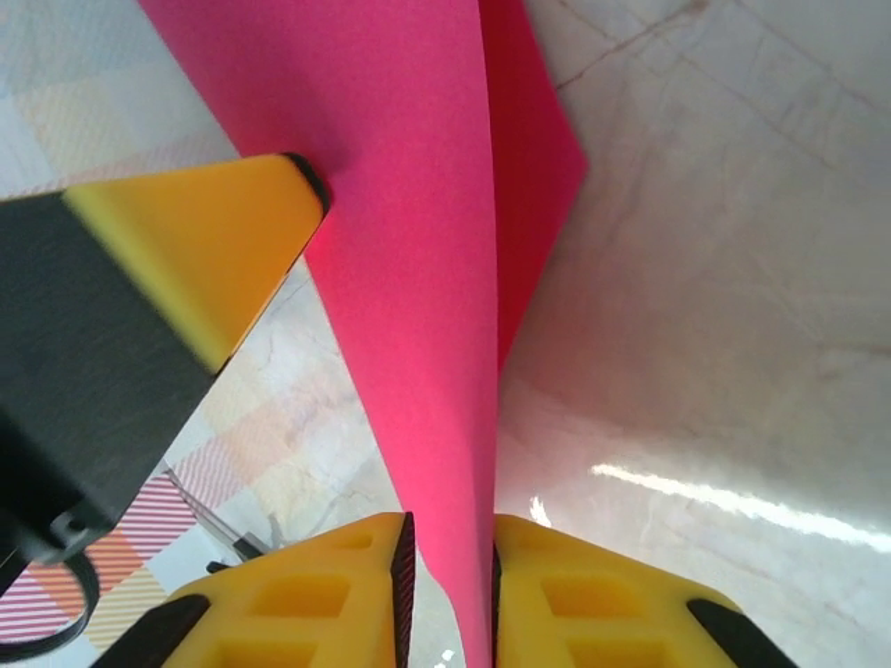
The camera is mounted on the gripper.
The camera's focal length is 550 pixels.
> Estimate the gripper-frame move that brings the fingertips to the paper @ (372, 89). (in cm)
1.3 centimeters to the left, 6.9 centimeters up and 3.8 centimeters forward to reach the paper @ (372, 89).
